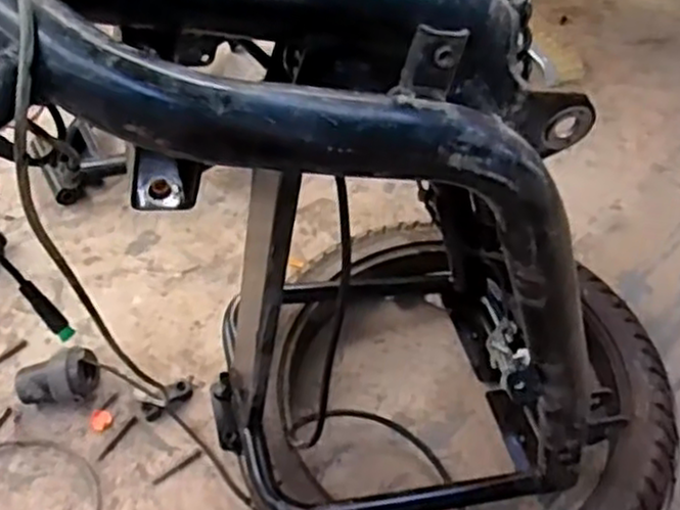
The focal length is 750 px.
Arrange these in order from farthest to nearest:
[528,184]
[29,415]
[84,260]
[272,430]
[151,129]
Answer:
1. [84,260]
2. [29,415]
3. [272,430]
4. [528,184]
5. [151,129]

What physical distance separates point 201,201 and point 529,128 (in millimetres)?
570

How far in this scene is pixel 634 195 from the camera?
0.86m

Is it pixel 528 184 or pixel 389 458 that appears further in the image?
pixel 389 458

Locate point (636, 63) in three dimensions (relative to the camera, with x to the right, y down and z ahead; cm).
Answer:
(39.1, -25.3, 98.7)

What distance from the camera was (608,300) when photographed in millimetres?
691

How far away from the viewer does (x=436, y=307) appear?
761mm

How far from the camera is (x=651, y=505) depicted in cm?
58.4

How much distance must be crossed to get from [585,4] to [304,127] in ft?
3.12

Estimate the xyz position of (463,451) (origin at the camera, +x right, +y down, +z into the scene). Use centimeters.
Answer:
(10.9, 17.2, 67.7)

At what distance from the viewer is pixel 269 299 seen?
46.4cm

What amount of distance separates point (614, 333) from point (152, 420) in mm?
425

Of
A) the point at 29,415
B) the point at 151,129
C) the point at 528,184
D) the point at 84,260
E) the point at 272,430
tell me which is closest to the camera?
the point at 151,129

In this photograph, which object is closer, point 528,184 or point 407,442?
point 528,184

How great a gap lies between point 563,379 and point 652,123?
1.973 ft

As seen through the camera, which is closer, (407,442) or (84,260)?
(407,442)

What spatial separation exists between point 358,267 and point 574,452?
276mm

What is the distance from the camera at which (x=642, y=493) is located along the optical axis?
0.59 metres

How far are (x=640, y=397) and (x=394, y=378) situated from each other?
0.22 metres

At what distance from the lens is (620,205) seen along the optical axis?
85.0cm

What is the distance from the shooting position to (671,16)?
104.9cm

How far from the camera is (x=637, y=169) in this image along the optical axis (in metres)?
0.88

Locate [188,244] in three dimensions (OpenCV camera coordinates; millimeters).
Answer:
(-170, -12, 836)
